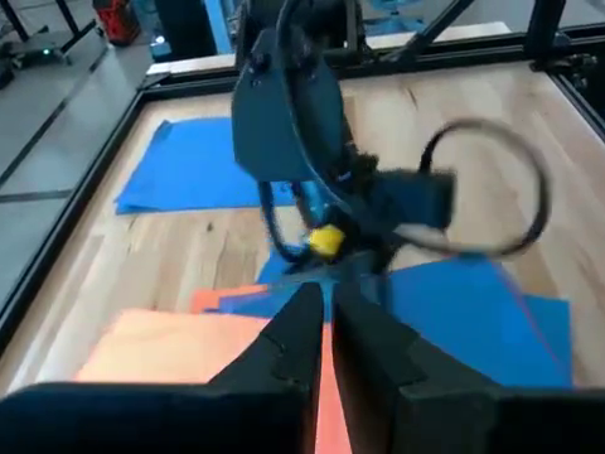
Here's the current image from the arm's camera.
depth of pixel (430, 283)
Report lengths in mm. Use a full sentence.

From the lens, pixel (430, 283) is about 435 mm away.

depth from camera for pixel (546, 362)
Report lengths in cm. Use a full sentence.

The camera sees pixel (546, 362) at a depth of 36.3 cm.

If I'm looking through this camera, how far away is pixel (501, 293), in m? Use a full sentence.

Measured from the camera, pixel (501, 293) is 0.416 m away.

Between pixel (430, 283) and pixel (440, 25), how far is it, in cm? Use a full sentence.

The 3D distance between pixel (440, 25) and pixel (430, 283) comes to 49.3 cm.

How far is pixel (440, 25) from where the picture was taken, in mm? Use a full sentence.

The estimated depth of pixel (440, 25) from the camera is 705 mm.

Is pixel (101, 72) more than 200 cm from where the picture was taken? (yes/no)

Yes.

